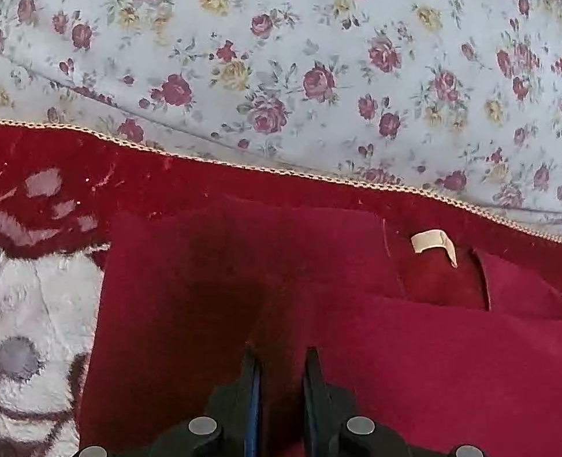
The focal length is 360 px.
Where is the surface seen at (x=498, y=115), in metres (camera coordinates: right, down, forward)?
(0.206, -0.114, 0.283)

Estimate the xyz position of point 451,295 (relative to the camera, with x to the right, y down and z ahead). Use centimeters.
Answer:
(12.1, 4.5, 22.9)

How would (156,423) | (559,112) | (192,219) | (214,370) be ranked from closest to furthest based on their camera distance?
(156,423) → (214,370) → (192,219) → (559,112)

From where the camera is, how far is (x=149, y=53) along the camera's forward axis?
242mm

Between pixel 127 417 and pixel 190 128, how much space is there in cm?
22.3

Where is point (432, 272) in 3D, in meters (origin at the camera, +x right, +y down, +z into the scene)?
(0.108, 0.029, 0.235)

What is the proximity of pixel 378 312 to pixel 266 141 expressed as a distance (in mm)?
172

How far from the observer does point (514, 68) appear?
0.891 ft

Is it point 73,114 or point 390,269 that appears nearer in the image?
point 390,269

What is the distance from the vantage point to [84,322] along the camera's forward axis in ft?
0.52

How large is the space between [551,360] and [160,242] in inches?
10.78

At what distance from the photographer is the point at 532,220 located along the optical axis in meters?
0.34

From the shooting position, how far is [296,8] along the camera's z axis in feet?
0.79

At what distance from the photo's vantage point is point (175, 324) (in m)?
0.15

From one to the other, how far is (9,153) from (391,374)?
321 millimetres

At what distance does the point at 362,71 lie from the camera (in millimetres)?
263

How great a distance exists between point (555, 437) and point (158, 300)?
25.4cm

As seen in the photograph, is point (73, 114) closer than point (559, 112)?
Yes

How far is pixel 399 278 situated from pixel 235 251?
0.11 m

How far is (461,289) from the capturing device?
23.9cm

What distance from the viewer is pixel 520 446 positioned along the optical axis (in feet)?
0.46

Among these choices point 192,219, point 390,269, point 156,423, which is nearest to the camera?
point 156,423
